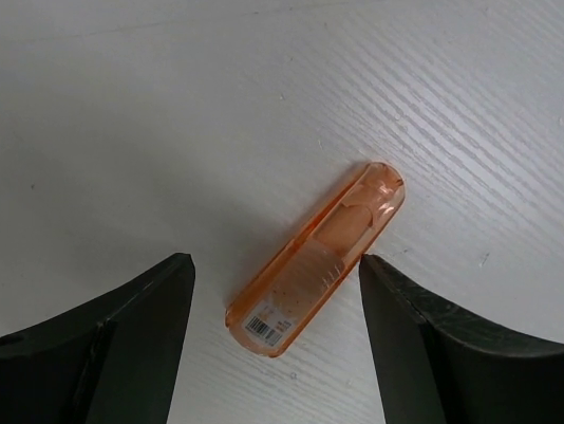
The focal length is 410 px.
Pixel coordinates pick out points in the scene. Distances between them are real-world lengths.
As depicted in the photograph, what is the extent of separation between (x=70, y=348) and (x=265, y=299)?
88 mm

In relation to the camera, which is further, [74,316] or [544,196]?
[544,196]

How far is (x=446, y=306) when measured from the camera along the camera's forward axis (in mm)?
93

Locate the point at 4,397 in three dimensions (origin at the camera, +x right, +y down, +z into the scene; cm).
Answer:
(-3.6, 2.4, 5.4)

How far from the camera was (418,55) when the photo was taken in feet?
0.493

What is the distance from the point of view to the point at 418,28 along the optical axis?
149 millimetres

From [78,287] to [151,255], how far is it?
3.0 cm

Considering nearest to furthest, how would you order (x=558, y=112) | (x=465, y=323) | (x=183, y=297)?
(x=465, y=323) < (x=183, y=297) < (x=558, y=112)

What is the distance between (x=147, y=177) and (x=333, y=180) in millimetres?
68

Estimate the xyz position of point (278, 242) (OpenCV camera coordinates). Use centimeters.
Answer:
(-0.1, 1.2, 15.9)

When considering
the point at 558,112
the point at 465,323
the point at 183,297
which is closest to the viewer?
the point at 465,323

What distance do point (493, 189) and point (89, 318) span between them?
0.148m

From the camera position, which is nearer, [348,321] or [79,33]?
[79,33]

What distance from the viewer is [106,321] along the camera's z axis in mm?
87

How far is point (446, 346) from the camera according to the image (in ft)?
0.222

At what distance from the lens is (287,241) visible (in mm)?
159

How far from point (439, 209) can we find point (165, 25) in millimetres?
122

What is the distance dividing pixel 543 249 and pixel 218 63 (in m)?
0.148

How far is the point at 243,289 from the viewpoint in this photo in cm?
16.1

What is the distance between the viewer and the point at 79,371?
72 mm

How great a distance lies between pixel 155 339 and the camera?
0.111 m

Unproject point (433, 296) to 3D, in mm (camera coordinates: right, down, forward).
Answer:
(37, 21, 99)

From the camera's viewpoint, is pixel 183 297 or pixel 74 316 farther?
pixel 183 297
